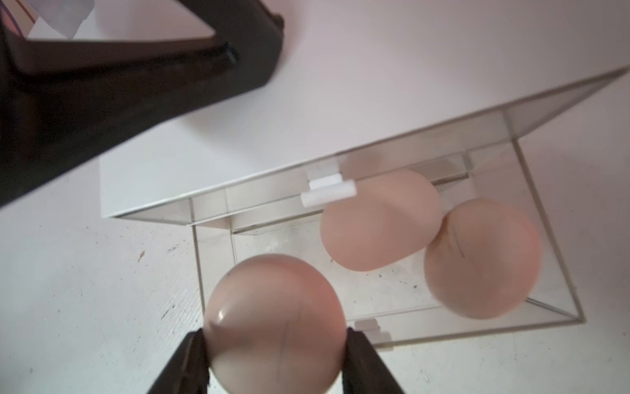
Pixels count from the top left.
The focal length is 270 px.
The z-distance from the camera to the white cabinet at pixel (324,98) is 8.3 cm.
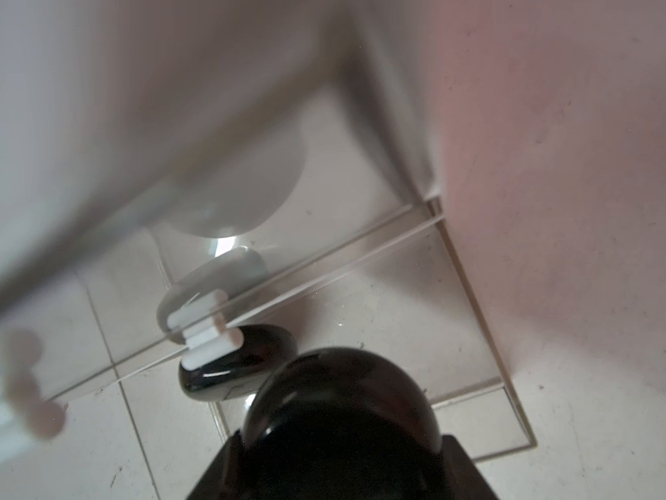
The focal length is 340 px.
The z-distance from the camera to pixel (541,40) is 13.2 cm.
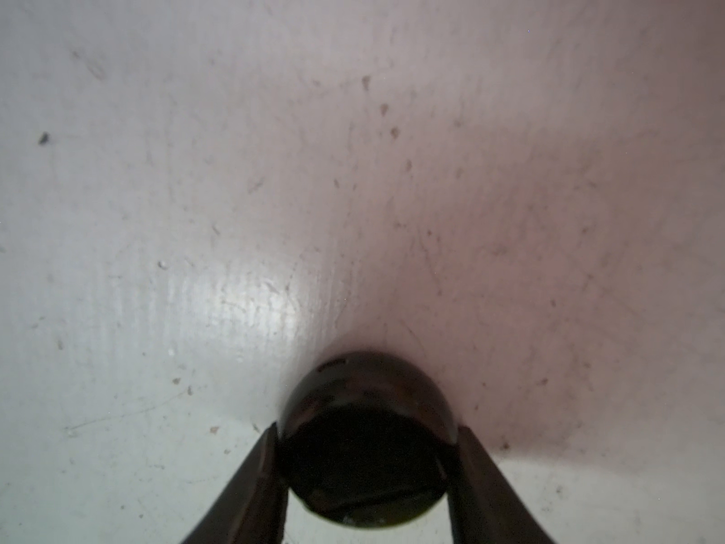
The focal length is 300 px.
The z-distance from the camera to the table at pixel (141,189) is 7.8 cm.
